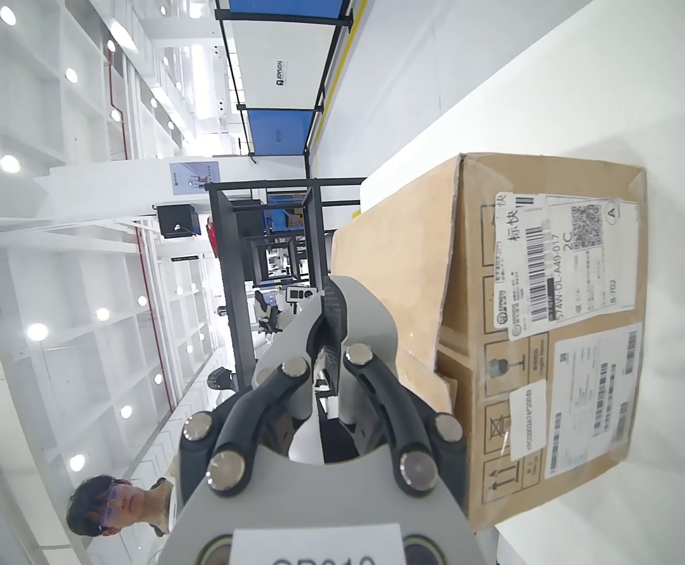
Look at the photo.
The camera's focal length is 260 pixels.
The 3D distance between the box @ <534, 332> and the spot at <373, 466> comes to 0.147 m.
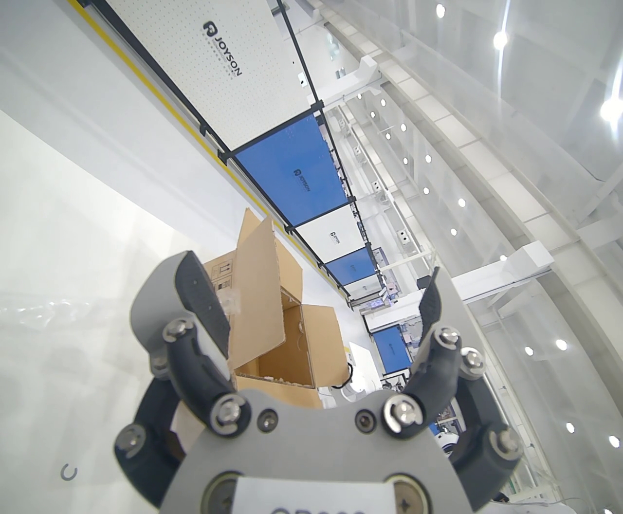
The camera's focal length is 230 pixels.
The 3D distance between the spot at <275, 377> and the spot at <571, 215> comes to 6.126 m.
